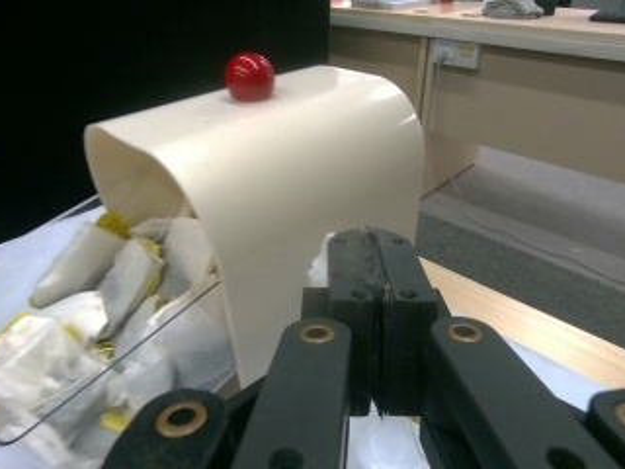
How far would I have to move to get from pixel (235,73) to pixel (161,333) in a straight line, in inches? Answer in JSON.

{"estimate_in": 5.1}

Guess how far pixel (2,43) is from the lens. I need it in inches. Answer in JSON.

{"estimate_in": 26.7}

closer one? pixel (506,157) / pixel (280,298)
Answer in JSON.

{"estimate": "pixel (280,298)"}

